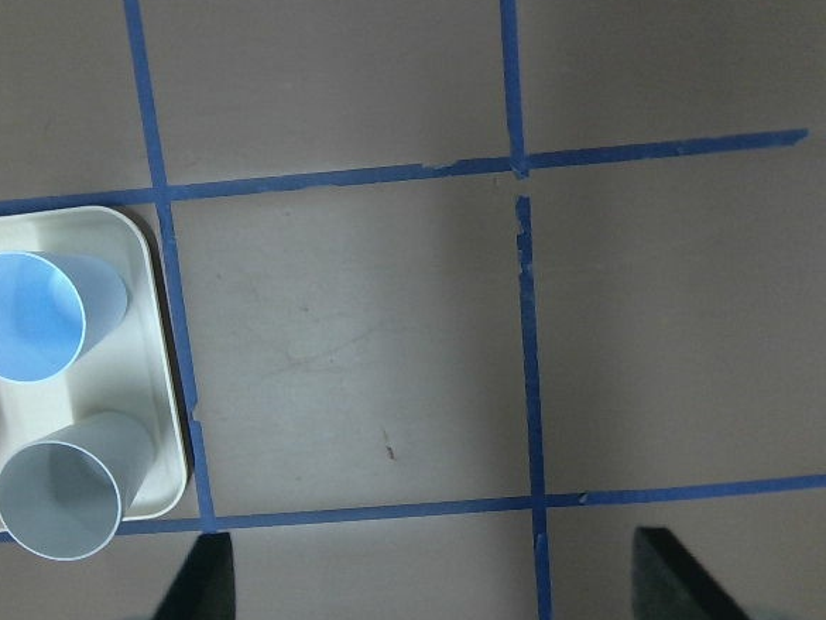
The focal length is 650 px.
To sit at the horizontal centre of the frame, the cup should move right.
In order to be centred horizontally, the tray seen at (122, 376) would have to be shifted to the right.
